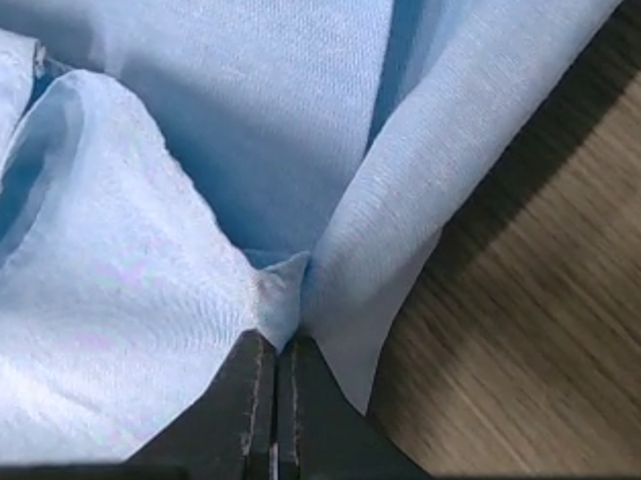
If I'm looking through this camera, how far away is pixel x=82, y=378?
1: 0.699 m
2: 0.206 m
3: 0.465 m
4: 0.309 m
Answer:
2: 0.206 m
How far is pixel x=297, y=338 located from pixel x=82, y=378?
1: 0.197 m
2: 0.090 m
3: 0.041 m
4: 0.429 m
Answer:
2: 0.090 m
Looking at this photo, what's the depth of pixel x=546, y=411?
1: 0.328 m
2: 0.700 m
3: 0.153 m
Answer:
3: 0.153 m
